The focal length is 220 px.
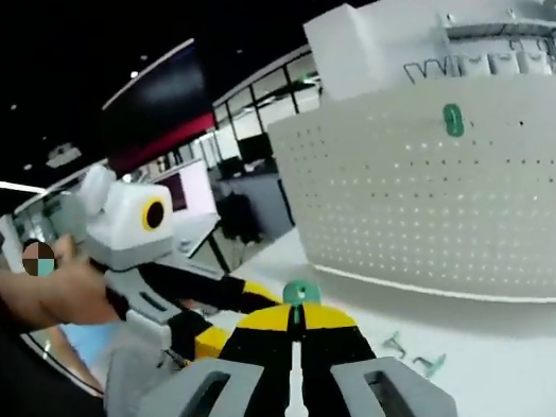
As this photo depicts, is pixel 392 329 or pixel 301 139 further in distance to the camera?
pixel 301 139

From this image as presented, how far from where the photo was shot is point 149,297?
0.124 m

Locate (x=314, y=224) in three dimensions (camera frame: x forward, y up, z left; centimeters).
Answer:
(50.2, -3.6, -8.2)

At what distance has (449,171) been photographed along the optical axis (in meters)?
0.247

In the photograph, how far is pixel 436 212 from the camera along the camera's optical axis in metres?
0.286

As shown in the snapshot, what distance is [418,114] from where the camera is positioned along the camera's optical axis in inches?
9.72

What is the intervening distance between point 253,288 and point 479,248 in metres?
0.342

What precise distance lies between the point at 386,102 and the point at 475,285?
0.353 metres

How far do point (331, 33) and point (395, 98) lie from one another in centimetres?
273.7

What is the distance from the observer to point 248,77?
13.506ft

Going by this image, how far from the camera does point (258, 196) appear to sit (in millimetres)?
2627

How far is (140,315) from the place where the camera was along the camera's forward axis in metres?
0.101

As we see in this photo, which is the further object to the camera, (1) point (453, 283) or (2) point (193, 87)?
(2) point (193, 87)

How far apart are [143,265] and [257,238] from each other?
2.682 m

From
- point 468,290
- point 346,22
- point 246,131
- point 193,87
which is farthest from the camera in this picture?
point 246,131

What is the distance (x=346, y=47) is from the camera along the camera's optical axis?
2.067 m

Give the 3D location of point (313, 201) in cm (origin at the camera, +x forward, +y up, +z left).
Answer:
(47.2, 1.6, -7.5)

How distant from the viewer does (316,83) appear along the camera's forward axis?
3264 millimetres

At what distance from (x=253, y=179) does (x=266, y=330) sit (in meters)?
2.542

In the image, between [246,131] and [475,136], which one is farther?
[246,131]

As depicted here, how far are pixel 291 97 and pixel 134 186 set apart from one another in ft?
13.474

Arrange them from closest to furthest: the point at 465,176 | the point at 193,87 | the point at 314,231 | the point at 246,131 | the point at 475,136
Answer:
the point at 475,136, the point at 465,176, the point at 314,231, the point at 193,87, the point at 246,131

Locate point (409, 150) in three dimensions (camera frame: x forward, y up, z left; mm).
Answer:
(282, 85, -191)
